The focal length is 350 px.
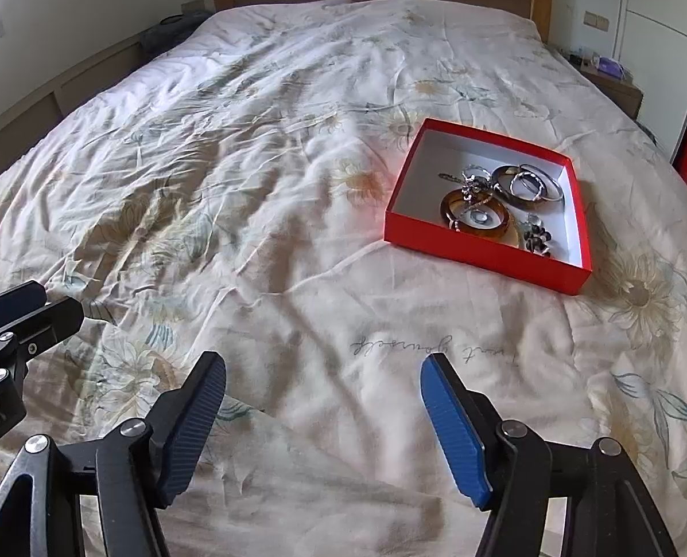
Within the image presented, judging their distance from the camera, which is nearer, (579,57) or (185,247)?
(185,247)

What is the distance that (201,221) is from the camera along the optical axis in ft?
1.246

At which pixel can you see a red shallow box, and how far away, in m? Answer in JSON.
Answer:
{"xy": [481, 259], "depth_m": 0.307}

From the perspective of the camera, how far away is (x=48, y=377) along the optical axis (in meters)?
0.223

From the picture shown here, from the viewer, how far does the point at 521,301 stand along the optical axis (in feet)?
0.948

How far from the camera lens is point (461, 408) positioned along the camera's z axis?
8.7 cm

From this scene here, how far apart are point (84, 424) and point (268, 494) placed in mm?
167

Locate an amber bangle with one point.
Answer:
[476, 215]

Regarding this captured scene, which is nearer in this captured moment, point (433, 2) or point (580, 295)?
point (580, 295)

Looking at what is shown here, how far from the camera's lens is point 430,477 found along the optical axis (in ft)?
0.660

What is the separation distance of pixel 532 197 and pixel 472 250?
153mm

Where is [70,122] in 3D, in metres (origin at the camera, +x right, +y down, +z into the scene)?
(-0.774, -0.442, 0.714)

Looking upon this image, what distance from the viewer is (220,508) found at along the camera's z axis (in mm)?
191

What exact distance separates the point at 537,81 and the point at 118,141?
37.93 inches

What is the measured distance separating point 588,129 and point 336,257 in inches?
21.56

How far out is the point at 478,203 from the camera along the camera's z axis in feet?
1.211

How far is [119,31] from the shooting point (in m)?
1.302

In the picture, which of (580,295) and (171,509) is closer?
(171,509)

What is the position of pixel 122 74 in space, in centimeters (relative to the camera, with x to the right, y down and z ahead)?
(-122.5, -114.1, 145.2)
